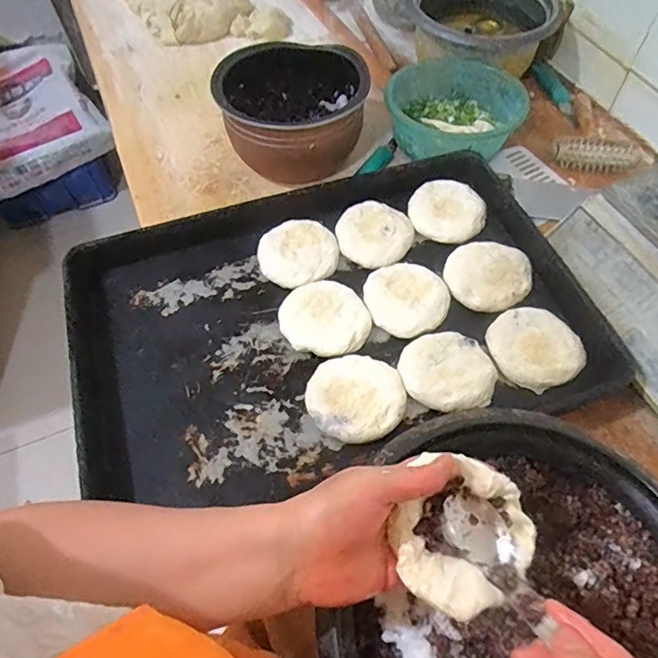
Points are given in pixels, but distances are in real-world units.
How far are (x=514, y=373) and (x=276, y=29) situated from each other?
922 millimetres

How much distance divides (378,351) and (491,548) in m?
0.30

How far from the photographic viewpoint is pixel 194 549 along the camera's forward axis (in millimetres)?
318

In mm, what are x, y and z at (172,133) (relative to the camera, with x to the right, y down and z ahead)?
(-283, -352, 909)

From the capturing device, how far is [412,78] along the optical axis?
2.832 feet

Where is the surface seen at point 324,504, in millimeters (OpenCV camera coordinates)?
(-3, 107, 308)

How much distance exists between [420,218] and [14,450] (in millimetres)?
1443

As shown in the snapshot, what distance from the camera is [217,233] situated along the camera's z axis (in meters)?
0.73

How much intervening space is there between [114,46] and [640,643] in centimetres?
141.7

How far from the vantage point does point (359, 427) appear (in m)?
0.55

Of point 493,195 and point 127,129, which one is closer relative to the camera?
point 493,195

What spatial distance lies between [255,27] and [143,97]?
29.3cm

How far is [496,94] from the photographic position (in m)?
0.84

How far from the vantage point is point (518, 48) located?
858 millimetres

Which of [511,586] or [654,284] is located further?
[654,284]

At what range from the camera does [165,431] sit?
573mm

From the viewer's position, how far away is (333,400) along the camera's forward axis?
0.57m

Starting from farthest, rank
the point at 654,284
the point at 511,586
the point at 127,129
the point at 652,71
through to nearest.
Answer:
the point at 127,129, the point at 652,71, the point at 654,284, the point at 511,586

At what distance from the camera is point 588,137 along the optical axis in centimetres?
80.2

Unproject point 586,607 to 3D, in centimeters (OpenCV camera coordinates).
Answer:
(19.8, 21.4, 38.6)

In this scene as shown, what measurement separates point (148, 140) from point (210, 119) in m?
0.13

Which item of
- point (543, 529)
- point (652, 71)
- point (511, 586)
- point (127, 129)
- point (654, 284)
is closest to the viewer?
point (511, 586)

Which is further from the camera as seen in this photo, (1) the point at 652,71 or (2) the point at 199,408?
(1) the point at 652,71
